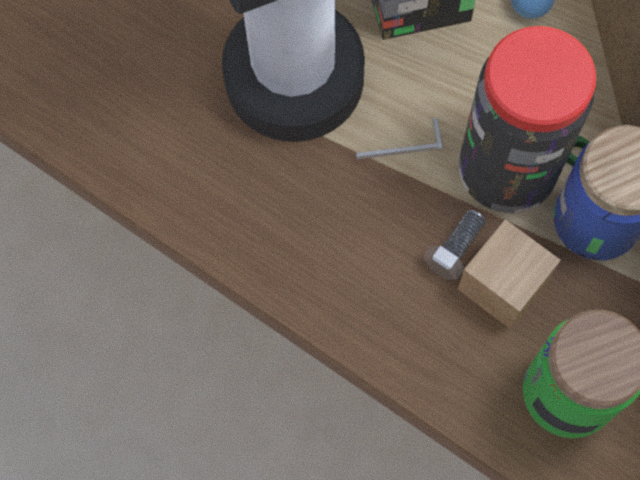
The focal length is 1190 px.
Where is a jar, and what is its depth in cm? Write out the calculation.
Location: (584, 374)
Endpoints: (549, 337), (622, 410)
Size in the image = sqrt((622 - 549)**2 + (410 - 337)**2) = 103 px
Real size ~ 6.1 cm
Depth = focal length * real size / size in the image = 1190 * 6.1 / 103 = 70.5 cm
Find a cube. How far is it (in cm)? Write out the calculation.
Location: (507, 274)
Endpoints: (482, 306), (532, 240)
Size in the image = sqrt((532 - 482)**2 + (306 - 240)**2) = 83 px
Real size ~ 5.8 cm
Depth = focal length * real size / size in the image = 1190 * 5.8 / 83 = 83.2 cm
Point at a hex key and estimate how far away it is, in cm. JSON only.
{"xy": [408, 149], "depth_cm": 85.7}
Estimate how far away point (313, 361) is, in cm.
149.1
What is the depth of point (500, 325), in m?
0.820
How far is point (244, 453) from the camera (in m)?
1.455
